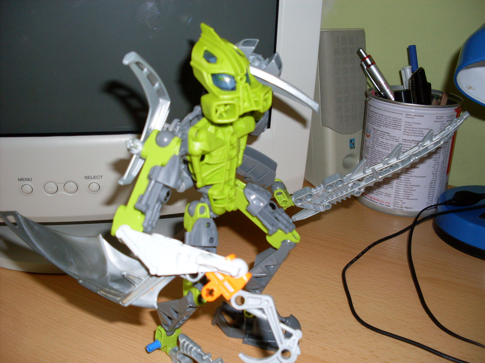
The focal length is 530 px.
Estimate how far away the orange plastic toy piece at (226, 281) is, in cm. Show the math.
Opposite edges: (202, 297), (245, 262)
Actual size ~ 2.9 cm
Apparent size = sqrt((245 - 202)**2 + (297 - 262)**2) = 55 px
Depth = focal length * actual size / apparent size = 530 * 2.9 / 55 = 27.9 cm
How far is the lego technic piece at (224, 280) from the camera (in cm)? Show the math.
Opposite edges: (203, 298), (244, 261)
Actual size ~ 2.9 cm
Apparent size = sqrt((244 - 203)**2 + (298 - 261)**2) = 55 px
Depth = focal length * actual size / apparent size = 530 * 2.9 / 55 = 27.9 cm
